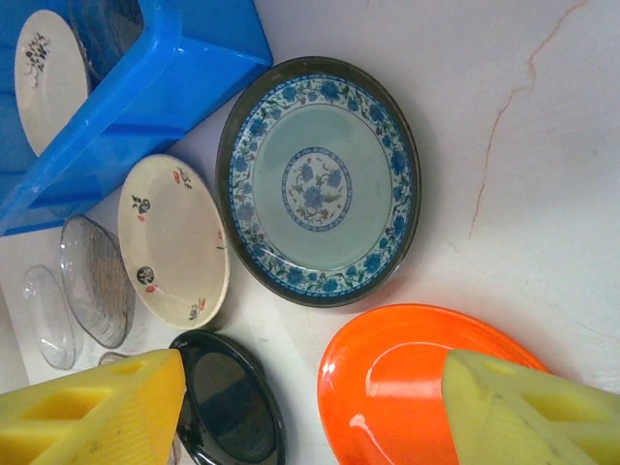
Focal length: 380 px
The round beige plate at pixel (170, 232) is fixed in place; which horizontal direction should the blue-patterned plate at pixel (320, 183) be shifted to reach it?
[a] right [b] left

[b]

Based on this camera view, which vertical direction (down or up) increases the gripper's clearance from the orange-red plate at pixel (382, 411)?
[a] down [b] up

[b]

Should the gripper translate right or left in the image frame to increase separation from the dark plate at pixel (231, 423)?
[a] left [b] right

[b]

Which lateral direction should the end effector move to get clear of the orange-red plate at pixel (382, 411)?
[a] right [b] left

[b]

